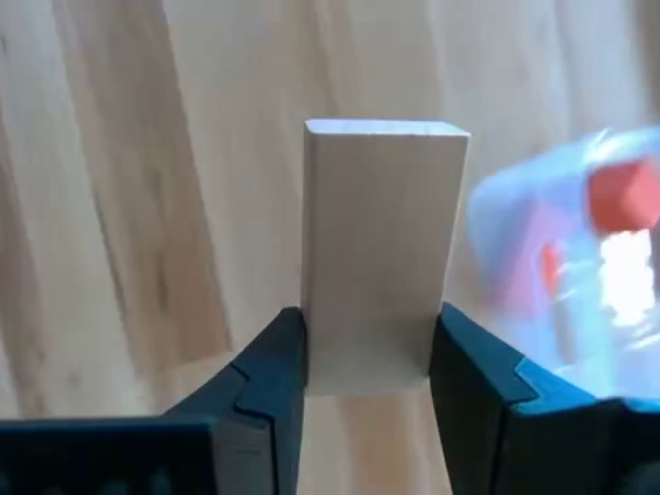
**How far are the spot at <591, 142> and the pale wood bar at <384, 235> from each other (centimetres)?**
Straight line: 24.6 centimetres.

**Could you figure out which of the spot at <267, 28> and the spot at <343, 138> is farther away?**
The spot at <267, 28> is further.

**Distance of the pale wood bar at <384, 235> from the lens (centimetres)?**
About 10.4 centimetres.

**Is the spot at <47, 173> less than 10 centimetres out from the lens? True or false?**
false

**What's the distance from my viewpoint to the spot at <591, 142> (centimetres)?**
It's roughly 28.6 centimetres from the lens.

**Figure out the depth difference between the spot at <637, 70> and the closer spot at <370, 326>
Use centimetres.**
That's about 19.0 centimetres.

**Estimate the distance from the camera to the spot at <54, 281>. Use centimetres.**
The depth is 18.2 centimetres.

